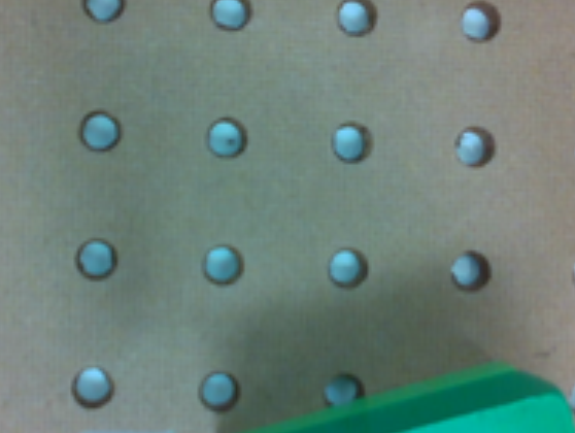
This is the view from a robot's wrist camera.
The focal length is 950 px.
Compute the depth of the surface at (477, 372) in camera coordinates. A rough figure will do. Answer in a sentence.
I'd estimate 194 mm.
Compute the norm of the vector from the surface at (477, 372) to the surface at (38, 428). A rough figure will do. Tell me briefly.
Looks like 88 mm.
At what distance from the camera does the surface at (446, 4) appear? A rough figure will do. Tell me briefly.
Around 196 mm.
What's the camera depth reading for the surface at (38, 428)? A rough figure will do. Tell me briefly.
Depth: 184 mm.
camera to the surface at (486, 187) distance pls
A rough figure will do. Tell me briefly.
198 mm, roughly.
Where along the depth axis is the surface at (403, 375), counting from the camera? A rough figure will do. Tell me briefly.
Depth: 196 mm.
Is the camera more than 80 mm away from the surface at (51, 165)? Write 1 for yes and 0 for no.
1
